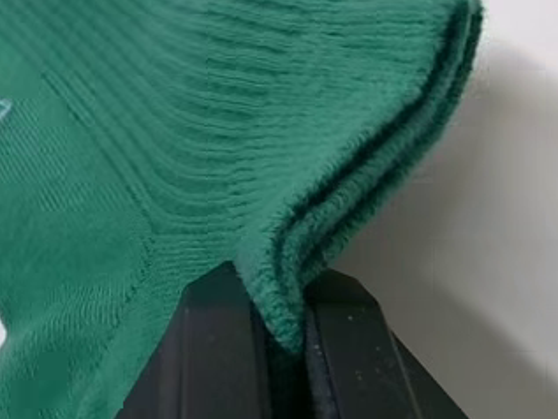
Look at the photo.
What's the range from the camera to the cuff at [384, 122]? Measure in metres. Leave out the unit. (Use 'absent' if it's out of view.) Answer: 0.086
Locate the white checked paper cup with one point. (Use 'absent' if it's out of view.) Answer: absent
